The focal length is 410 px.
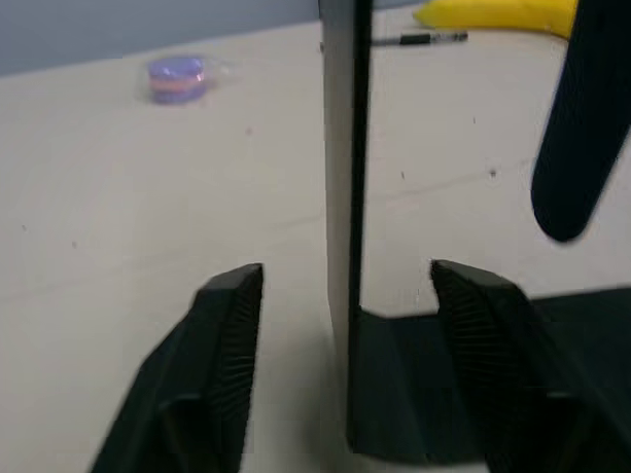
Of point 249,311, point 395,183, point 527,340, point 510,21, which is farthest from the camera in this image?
point 510,21

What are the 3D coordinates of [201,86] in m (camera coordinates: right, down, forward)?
(-0.108, -0.142, 0.384)

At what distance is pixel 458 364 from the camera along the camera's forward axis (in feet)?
0.284

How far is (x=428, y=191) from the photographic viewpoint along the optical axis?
236 mm

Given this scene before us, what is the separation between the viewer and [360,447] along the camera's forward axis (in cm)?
12.2

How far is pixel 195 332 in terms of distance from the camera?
0.219 ft

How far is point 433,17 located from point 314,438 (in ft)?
1.617

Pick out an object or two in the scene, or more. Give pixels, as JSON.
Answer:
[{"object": "strap", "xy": [587, 128]}]

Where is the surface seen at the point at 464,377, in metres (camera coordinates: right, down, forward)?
(0.031, 0.029, 0.083)

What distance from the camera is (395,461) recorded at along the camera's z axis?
12.0 centimetres

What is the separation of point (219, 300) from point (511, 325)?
50mm

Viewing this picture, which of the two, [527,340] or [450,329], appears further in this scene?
[450,329]

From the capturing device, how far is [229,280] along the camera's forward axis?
83 millimetres

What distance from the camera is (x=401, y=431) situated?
124 millimetres

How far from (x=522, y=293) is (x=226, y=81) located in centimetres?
39.1

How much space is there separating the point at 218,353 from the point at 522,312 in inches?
1.99

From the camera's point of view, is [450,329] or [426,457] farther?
[426,457]

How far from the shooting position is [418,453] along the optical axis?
0.394ft
